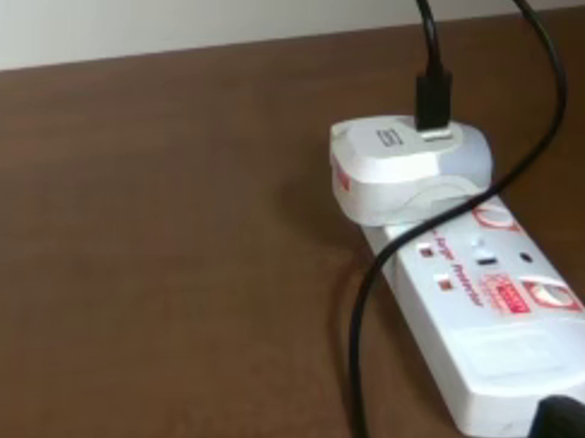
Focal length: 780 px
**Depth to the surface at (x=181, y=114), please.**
Around 0.522 m.

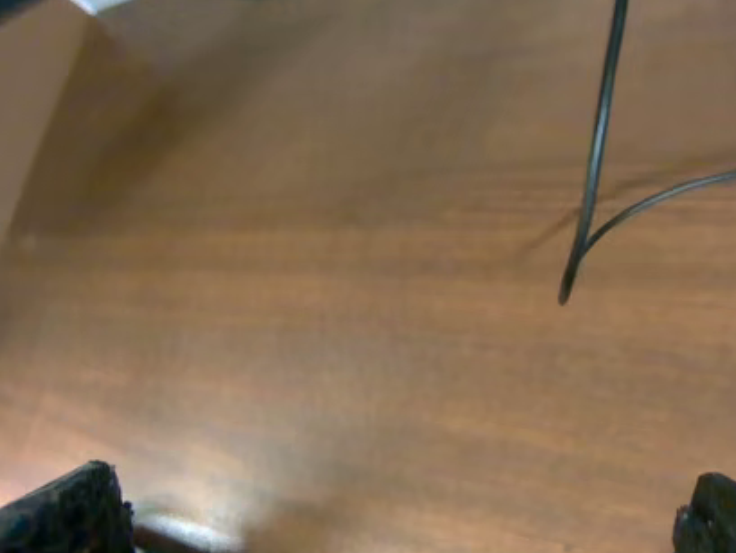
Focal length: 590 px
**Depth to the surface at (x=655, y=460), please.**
Around 0.342 m.

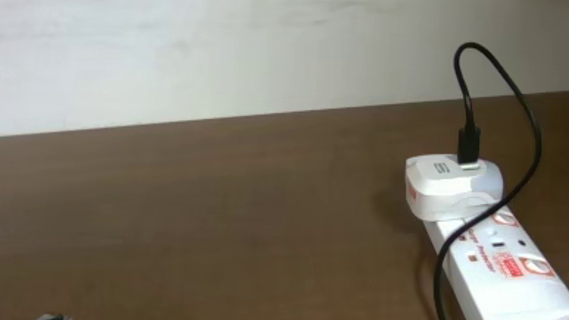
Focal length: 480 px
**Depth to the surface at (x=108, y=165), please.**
Around 0.535 m.

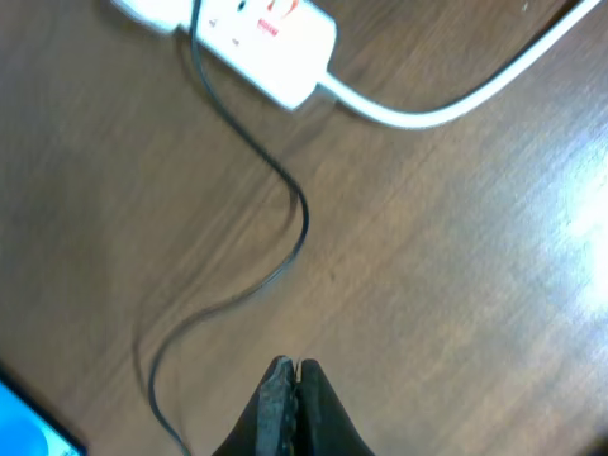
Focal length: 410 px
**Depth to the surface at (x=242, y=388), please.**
Around 0.341 m.

